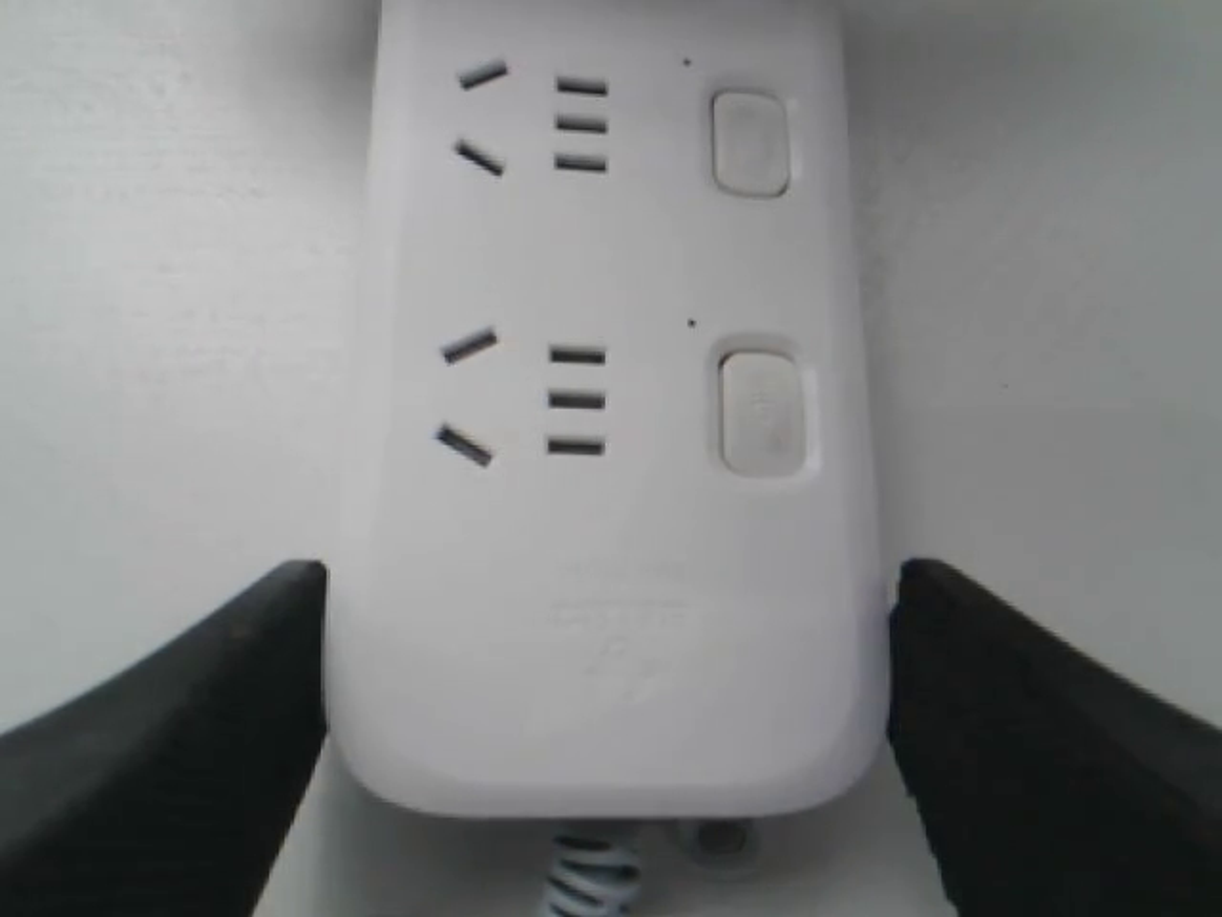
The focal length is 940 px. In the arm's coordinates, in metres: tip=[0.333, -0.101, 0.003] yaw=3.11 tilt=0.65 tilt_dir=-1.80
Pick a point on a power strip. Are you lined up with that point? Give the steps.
Power strip: pixel (594, 575)
Going straight down, the gripper lands at: (620, 666)
Gap right in the picture ~ -0.005 m
Gap up in the picture ~ 0.010 m
Picture right, in the arm's axes = (cos(yaw), sin(yaw)) = (cos(3.11), sin(3.11)) = (-1.000, 0.032)
Picture up, in the arm's axes = (-sin(yaw), cos(yaw)) = (-0.032, -1.000)
Move = gap right * picture right + gap up * picture up = -0.005 * (-1.000, 0.032) + 0.010 * (-0.032, -1.000) = (0.005, -0.010) m
New position = tip + move = (0.333, -0.101) + (0.005, -0.010) = (0.338, -0.111) m
Distance to move = sqrt(0.005**2 + (-0.010)**2) = 0.011 m
Lined up (within 0.02 m)? 0.011 < 0.02, so yes
